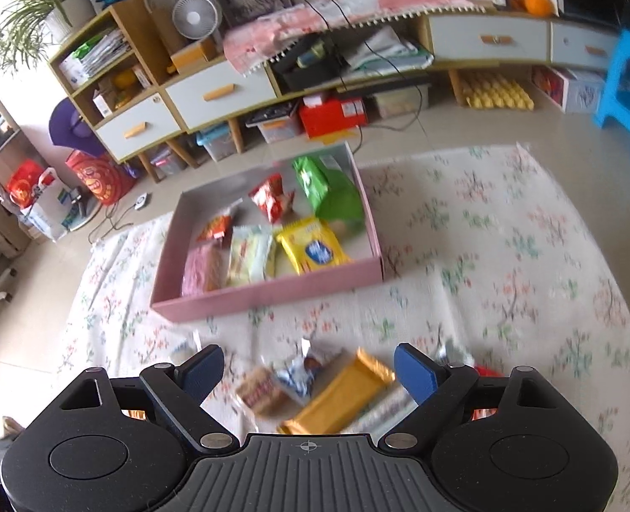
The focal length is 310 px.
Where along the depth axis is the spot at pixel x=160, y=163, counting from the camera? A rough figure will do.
~1.23 m
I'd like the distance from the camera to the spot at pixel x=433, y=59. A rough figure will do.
~0.82 m
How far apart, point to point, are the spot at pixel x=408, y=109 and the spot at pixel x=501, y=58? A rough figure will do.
~0.42 m
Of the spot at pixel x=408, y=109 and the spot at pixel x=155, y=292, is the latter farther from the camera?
No
